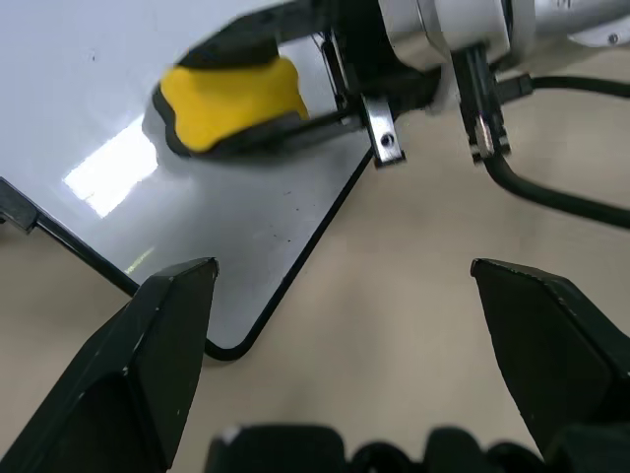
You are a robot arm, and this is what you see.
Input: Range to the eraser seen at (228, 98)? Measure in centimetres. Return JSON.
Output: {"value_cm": 17.9}
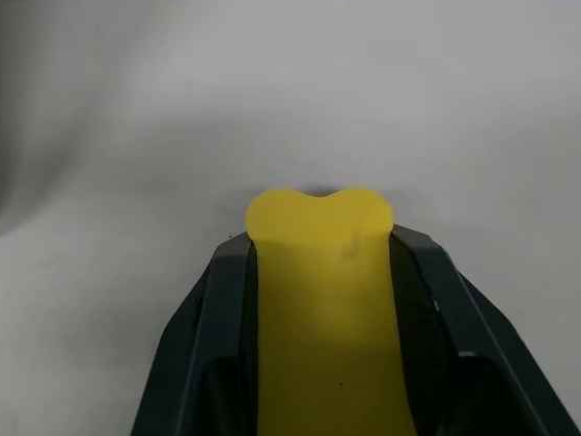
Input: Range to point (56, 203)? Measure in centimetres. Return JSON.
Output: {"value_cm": 10.5}
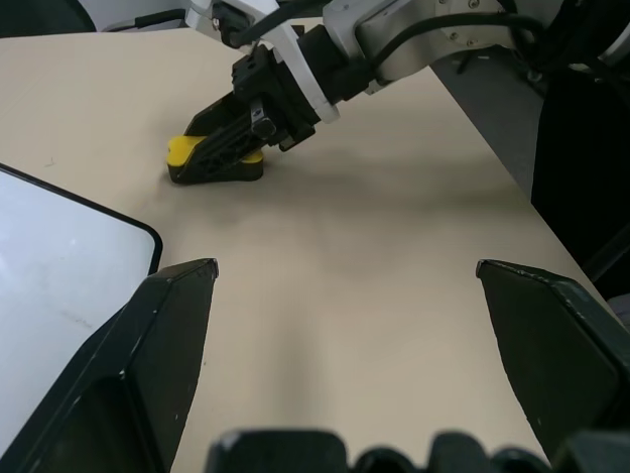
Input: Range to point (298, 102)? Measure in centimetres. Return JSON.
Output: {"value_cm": 26.3}
